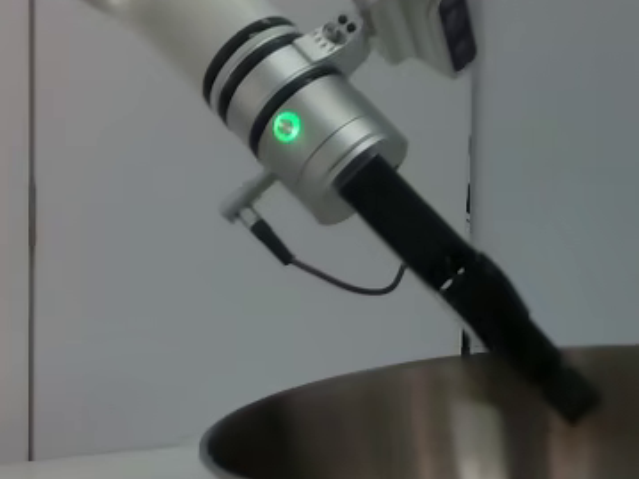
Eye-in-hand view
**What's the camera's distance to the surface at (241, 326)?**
Maybe 35.9 inches.

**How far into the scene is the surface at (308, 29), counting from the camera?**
Maybe 36.4 inches.

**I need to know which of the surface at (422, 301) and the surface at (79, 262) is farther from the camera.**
It would be the surface at (422, 301).

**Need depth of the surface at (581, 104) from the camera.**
Roughly 34.7 inches.

